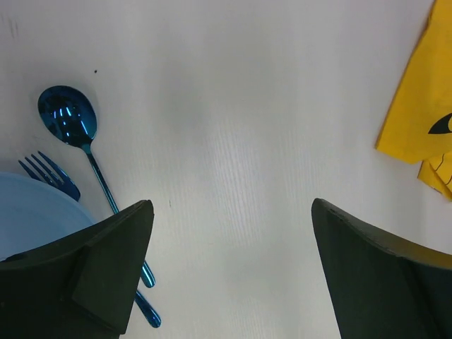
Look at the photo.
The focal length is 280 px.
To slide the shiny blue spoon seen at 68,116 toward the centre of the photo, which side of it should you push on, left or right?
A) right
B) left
B)

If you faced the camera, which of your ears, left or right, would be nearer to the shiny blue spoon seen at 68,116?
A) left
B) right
B)

